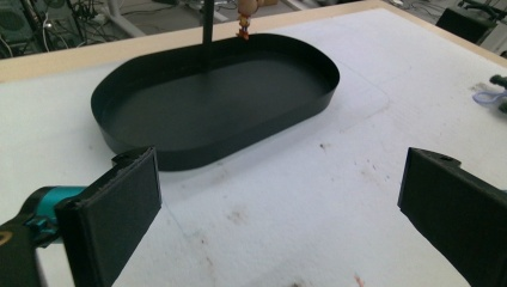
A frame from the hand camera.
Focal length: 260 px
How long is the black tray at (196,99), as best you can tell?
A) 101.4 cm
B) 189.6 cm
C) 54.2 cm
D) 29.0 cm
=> D) 29.0 cm
